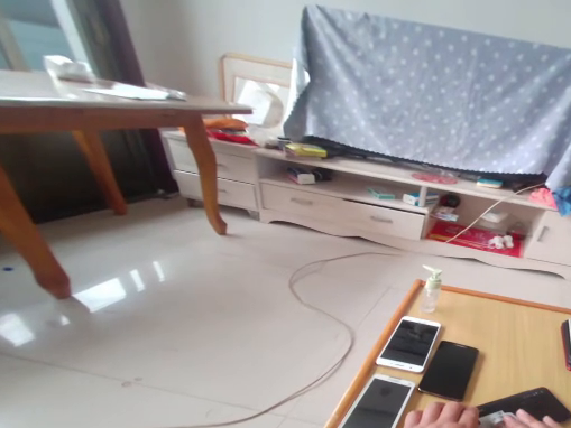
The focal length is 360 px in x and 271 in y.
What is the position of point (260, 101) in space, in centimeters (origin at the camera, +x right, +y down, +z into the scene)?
(-12.8, -140.0, 436.6)

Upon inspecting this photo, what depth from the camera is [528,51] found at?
1.45 metres

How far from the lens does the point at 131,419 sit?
1.05m

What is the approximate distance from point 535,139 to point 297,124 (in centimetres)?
122.9

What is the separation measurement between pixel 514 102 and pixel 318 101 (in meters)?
0.96

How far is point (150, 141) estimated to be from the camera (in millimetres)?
2906

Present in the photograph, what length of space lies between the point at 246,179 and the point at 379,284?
116.9 centimetres

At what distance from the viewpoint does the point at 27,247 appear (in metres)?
1.67

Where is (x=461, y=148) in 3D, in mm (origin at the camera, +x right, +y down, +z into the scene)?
(825, -460, 1747)

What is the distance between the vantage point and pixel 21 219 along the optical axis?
158.7 centimetres

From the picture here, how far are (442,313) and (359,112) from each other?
1575 millimetres

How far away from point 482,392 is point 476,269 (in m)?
1.39

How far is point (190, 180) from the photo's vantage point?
2.62 metres

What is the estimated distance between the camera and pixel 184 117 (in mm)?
1823

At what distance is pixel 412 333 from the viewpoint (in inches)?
27.04

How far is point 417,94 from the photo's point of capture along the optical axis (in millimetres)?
1767

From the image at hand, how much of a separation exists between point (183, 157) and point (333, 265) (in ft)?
4.04

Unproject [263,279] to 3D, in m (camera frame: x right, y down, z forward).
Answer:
(-0.103, 0.400, 1.817)
